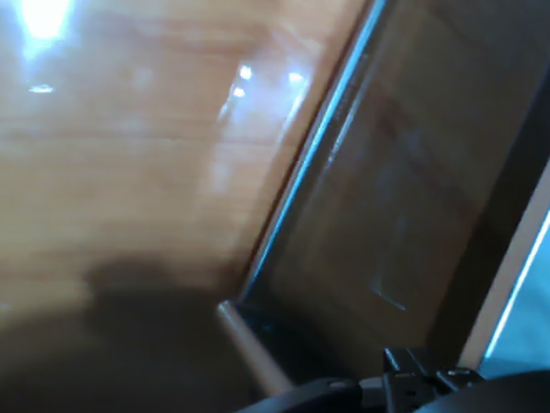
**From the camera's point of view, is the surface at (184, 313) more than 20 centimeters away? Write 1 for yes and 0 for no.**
1

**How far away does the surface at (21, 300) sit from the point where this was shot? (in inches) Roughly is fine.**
16 inches.

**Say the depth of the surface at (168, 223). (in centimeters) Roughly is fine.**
43 centimeters.

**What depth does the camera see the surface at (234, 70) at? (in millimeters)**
427 millimeters.

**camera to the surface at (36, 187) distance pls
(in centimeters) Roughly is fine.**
40 centimeters.

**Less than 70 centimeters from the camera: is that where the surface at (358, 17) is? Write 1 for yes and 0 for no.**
1

